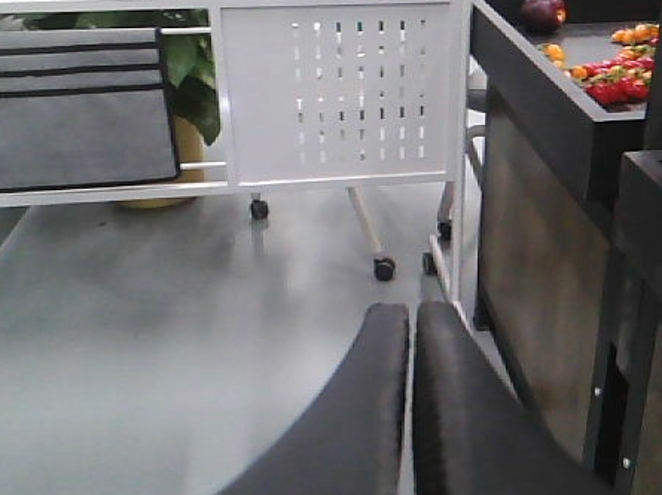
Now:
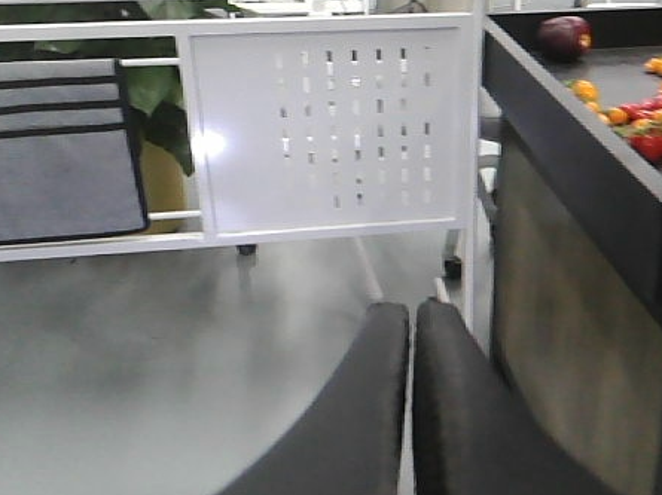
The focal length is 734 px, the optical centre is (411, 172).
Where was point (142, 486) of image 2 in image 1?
[172, 401]
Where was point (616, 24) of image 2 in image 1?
[588, 2]
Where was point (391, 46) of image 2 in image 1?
[392, 19]
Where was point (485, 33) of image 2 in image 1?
[473, 7]
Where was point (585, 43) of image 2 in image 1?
[560, 18]
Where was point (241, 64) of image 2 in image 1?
[262, 33]
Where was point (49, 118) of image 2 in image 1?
[100, 77]
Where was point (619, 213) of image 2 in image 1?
[565, 136]
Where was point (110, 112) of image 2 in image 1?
[151, 73]
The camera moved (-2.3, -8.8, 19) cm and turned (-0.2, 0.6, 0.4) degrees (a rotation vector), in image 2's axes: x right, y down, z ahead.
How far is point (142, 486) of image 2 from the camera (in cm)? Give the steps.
Same point in image 1: (172, 401)
Lens distortion: small
Without the rotation = (172, 401) rotated by (0.2, -0.6, -0.4) degrees = (165, 401)
Disparity in y = 401 - 486 = -85 px
Pixels from centre = 401 - 172 = 229 px
Depth = (focal length * move down - pixels from centre * move ahead) / disparity = (734 * (-8.8) - 229 * 19) / (-85) = (-6459.2 - 4351) / (-85) = -10810.2 / (-85) = 127.2 cm
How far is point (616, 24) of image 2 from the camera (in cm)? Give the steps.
Same point in image 1: (588, 2)
Lens distortion: small
Without the rotation = (588, 2) rotated by (0.2, -0.6, -0.4) degrees = (579, -1)
Disparity in x = 579 - 616 = -37 px
Pixels from centre = 579 - 411 = 168 px
Depth = (focal length * move right - pixels from centre * move ahead) / disparity = (734 * (-2.3) - 168 * 19) / (-37) = (-1688.2 - 3192) / (-37) = -4880.2 / (-37) = 131.9 cm
